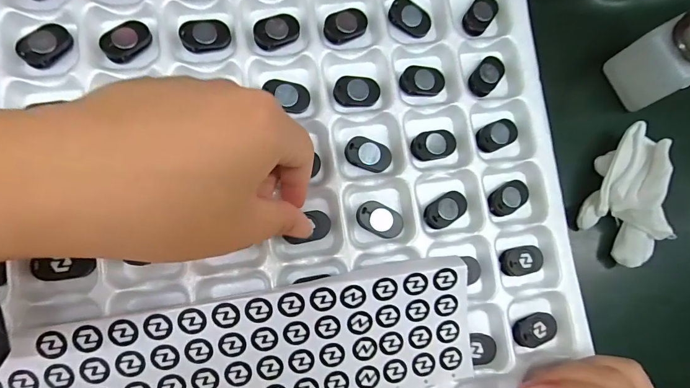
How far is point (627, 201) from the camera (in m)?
0.286
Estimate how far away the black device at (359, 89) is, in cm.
23.7
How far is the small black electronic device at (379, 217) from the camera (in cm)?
23.0
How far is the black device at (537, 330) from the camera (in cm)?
23.6
